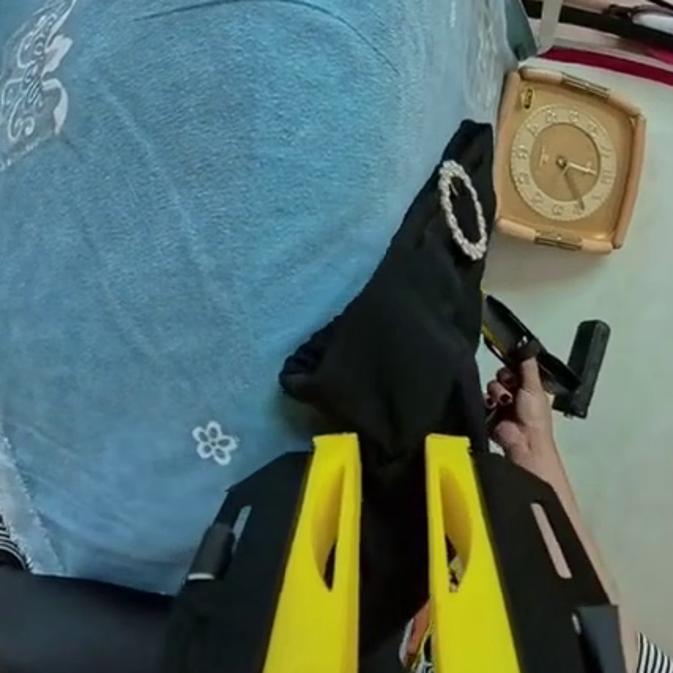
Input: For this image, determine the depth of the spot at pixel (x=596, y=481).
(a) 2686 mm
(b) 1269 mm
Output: b
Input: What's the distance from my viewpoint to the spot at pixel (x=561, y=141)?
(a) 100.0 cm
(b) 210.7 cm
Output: a
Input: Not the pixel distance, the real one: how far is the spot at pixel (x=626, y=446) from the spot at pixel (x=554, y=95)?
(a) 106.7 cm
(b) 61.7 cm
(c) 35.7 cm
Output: a
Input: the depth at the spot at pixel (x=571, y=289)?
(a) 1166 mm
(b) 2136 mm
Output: a
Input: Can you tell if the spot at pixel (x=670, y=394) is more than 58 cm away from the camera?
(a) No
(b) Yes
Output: b
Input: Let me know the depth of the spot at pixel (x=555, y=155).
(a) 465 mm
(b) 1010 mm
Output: b
